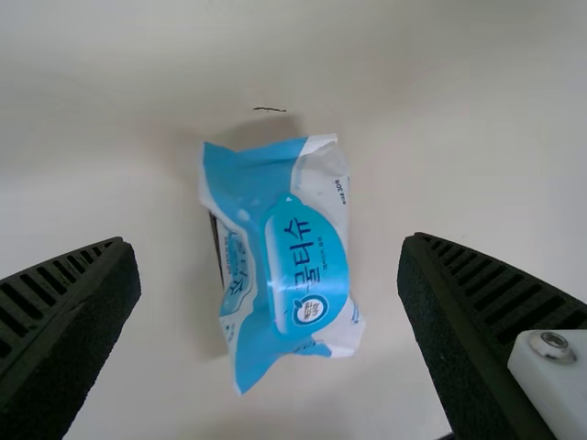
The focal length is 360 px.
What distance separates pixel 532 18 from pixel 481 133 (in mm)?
113

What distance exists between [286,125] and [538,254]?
0.251 meters

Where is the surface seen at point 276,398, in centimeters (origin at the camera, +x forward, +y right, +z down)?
(24.1, -1.2, 12.4)

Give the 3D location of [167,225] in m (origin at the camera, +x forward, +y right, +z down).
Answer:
(0.216, -0.076, 0.007)

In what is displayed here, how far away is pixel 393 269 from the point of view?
10.46 inches

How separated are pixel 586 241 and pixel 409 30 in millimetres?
255

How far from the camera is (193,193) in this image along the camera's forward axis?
221mm

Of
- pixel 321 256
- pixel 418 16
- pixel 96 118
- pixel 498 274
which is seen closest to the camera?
pixel 498 274

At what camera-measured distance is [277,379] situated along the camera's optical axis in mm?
240

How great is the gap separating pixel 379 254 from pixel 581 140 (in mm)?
231

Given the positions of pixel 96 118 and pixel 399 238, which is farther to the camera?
pixel 399 238

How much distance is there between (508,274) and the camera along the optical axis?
89 mm

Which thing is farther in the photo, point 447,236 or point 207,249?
point 447,236

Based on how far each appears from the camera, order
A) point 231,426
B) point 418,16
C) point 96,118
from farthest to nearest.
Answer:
point 418,16 > point 231,426 > point 96,118

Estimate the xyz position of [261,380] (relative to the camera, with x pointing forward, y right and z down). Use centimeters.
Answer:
(23.7, -2.1, 11.1)

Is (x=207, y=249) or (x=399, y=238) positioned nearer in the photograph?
(x=207, y=249)

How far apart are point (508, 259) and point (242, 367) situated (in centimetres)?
24.0

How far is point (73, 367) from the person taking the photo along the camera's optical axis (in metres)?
0.080

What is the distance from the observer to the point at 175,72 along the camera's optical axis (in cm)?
21.5

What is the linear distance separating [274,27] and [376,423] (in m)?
0.290

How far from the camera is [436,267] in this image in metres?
0.097

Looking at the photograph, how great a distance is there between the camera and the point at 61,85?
197 millimetres

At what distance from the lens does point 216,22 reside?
22.1cm
